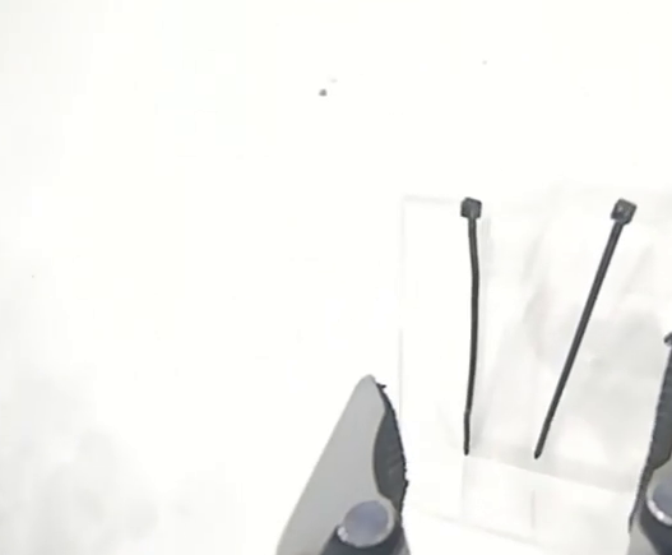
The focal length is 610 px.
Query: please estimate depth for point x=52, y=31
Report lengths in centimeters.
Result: Approx. 30.8 cm.
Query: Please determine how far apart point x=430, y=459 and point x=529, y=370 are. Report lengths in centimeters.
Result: Approx. 5.5 cm.
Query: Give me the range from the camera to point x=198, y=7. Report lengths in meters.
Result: Approx. 0.255 m.
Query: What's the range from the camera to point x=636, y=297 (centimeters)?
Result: Approx. 15.6 cm.
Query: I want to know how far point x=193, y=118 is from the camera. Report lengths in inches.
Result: Approx. 10.4 in.
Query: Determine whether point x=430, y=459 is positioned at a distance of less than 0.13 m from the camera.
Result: No.
